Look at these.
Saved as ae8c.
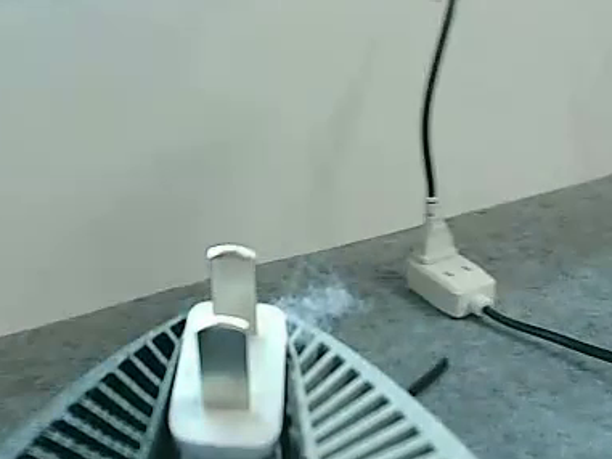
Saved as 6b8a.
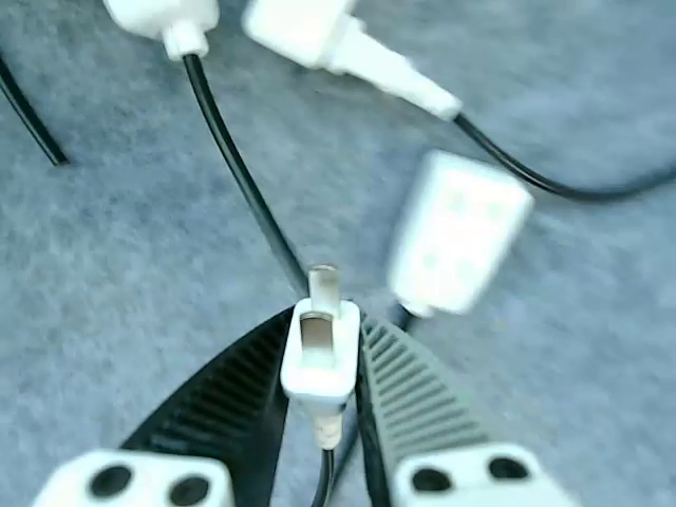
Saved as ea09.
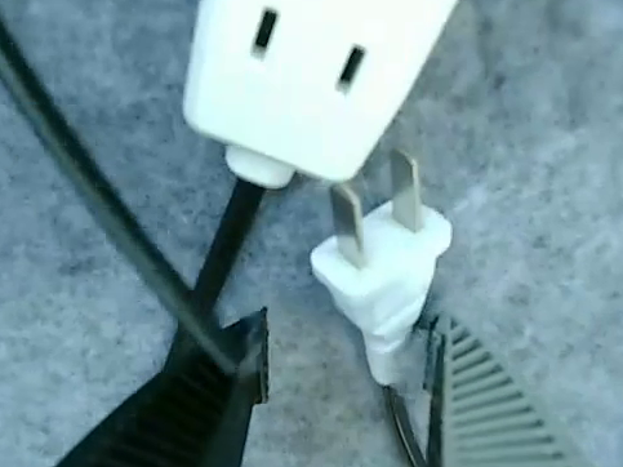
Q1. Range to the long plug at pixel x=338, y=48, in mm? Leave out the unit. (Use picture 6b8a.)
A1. 118

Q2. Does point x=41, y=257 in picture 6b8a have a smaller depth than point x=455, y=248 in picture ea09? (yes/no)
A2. no

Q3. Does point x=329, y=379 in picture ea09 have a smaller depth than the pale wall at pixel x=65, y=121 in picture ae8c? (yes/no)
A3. yes

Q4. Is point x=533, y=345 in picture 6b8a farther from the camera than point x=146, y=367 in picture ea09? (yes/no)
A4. yes

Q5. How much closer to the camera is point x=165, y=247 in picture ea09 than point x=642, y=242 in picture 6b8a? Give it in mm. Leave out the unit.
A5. 53

